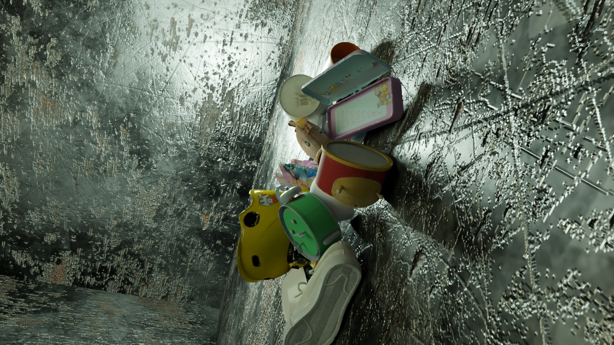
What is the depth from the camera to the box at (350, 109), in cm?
79.3
